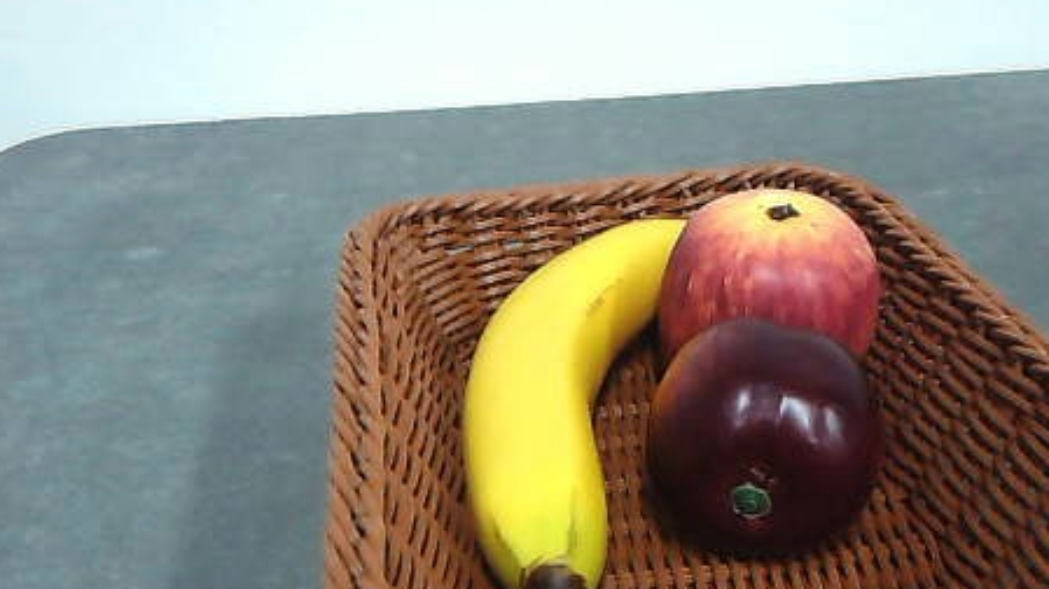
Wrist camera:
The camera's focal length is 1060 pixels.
How wide does the dark maroon fruit measure? Reply in plain English.
Close to 2.3 inches.
As seen in the photo, which lies farther from the camera: the banana or the dark maroon fruit? Reply in plain English.
It would be the banana.
Estimate depth: the red-orange apple @ [779, 255]. Reply in plain English.
It's roughly 12.5 inches from the lens.
